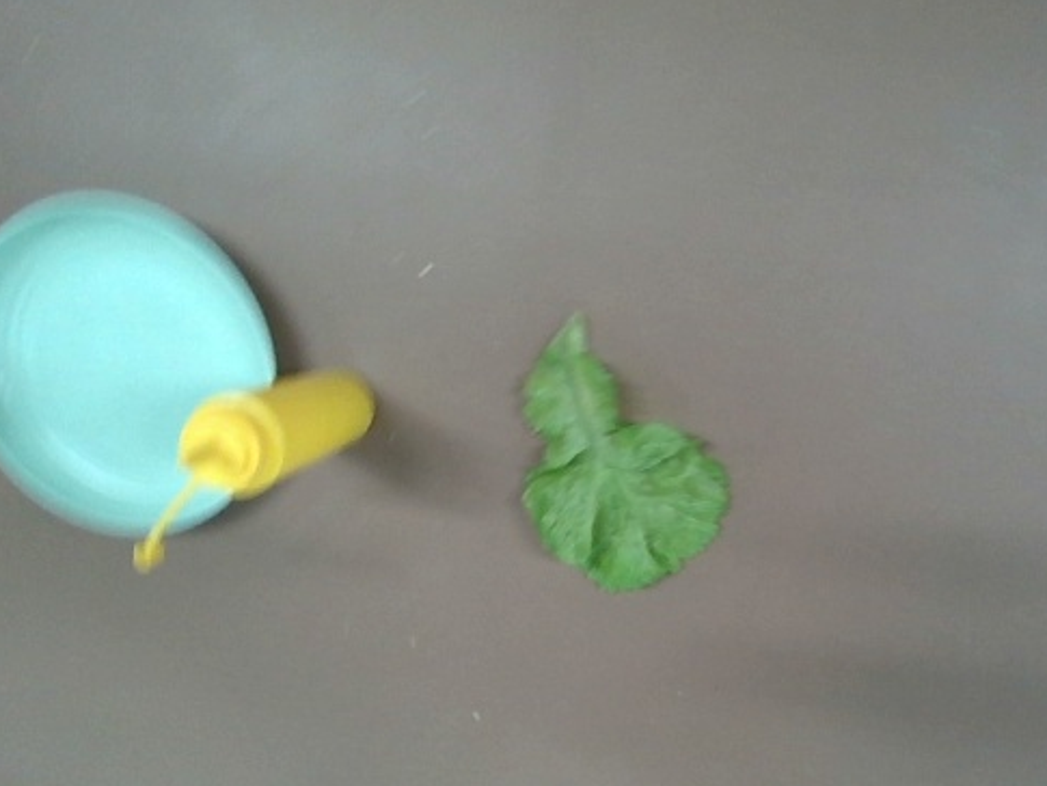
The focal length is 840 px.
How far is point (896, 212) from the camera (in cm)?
47.2
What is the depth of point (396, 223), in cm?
49.4
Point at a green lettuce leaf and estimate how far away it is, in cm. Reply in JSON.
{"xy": [624, 499], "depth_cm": 51.7}
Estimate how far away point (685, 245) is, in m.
0.485
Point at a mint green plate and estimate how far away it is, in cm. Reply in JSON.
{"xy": [106, 316], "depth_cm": 51.6}
